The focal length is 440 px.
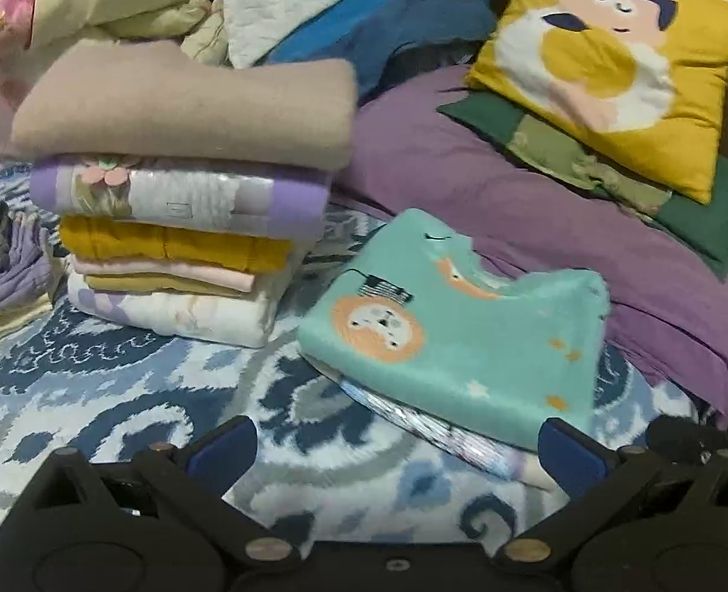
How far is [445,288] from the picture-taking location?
34.2 cm

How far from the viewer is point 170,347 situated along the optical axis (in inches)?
13.36

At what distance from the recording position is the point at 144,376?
313 millimetres

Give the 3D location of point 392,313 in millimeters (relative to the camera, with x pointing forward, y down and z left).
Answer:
(301, 12, -20)

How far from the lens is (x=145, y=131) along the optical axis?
0.219 meters

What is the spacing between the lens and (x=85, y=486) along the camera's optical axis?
0.067m

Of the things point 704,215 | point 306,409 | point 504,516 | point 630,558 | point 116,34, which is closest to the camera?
point 630,558

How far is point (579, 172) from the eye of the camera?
477 mm

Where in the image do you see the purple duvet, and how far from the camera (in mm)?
(514,189), 471 mm

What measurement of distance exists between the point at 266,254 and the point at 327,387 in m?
0.107

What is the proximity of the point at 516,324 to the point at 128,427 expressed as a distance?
0.976 feet

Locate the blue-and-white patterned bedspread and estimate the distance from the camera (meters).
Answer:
(103, 365), 0.315 meters

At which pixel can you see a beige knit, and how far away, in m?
(185, 107), 0.214 m

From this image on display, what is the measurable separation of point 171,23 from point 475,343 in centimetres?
74.5

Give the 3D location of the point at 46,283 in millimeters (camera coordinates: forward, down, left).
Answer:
(347, -17, 314)

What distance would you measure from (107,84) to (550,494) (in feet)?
1.294

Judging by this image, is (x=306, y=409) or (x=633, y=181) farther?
(x=633, y=181)

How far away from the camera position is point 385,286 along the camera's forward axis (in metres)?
0.324

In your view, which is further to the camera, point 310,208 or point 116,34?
point 116,34

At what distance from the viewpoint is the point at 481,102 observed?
546 mm
